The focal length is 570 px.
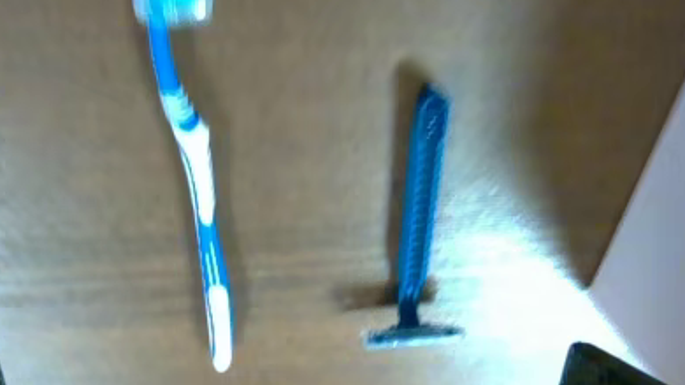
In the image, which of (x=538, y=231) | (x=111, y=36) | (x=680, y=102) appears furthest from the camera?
(x=538, y=231)

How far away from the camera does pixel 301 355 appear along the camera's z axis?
265mm

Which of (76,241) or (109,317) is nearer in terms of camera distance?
(76,241)

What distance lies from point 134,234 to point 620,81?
0.192 metres

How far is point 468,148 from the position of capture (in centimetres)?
22.2

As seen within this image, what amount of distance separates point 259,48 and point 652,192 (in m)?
0.163

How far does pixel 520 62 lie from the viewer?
20.7 cm

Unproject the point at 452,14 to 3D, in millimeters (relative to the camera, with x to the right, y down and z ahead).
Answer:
(36, -60, 194)

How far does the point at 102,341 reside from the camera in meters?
0.241

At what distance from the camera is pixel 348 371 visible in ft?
0.905

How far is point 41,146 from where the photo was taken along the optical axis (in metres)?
0.190

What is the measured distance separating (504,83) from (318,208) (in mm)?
83

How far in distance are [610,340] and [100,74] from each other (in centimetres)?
26.5

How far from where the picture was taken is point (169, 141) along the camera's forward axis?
198mm

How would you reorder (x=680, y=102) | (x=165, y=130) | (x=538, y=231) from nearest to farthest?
(x=165, y=130) → (x=680, y=102) → (x=538, y=231)

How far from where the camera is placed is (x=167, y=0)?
0.163 m

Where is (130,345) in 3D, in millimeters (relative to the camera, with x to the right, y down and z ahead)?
(-93, 67, 244)

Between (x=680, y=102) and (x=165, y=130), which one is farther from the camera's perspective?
(x=680, y=102)

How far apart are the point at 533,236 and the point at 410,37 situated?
0.107m

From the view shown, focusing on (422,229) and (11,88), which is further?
(422,229)

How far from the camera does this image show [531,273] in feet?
0.861

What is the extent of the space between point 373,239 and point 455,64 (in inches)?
3.05

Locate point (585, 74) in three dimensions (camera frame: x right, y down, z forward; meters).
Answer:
(0.088, -0.043, 0.215)
